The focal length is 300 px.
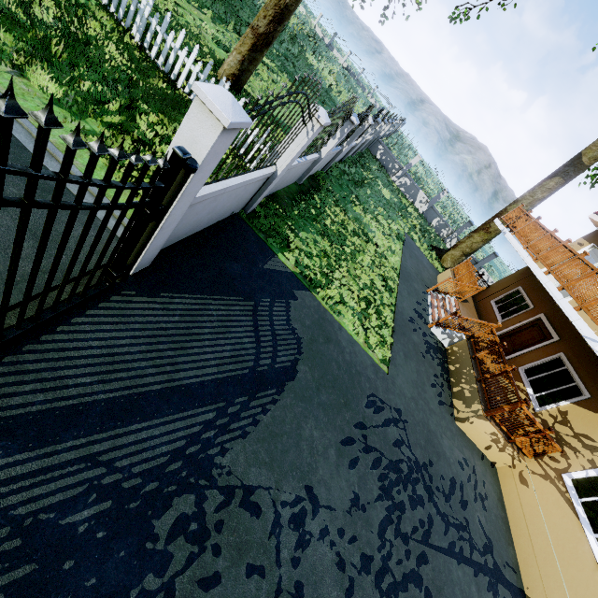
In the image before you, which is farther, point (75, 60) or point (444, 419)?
point (444, 419)

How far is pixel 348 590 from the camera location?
3803 mm

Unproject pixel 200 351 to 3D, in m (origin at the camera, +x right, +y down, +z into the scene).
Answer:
(-1.36, 0.73, 4.14)

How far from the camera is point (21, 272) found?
10.3 feet

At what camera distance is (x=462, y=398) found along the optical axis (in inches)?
352

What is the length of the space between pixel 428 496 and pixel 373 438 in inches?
67.2

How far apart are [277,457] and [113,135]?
5825 mm

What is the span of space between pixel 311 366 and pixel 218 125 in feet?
13.5

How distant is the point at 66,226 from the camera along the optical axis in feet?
7.03

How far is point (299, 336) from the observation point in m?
5.76

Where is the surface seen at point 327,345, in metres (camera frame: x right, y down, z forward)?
(0.59, 0.96, 6.24)

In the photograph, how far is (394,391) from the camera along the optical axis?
712 cm

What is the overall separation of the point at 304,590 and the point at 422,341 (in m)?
7.98

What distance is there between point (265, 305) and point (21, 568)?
412cm

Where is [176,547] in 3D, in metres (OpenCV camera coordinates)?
(-1.18, 2.38, 2.87)

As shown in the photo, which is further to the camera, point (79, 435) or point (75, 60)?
point (75, 60)

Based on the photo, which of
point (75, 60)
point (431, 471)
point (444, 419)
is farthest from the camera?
point (444, 419)

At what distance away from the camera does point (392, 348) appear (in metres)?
8.21

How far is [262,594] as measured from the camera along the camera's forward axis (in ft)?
10.3

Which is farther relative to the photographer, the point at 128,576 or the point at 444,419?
the point at 444,419

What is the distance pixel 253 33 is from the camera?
8.00m

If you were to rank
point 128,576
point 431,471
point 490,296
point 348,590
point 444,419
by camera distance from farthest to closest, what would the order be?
point 490,296 > point 444,419 > point 431,471 > point 348,590 > point 128,576

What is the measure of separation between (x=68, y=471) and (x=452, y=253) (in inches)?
789
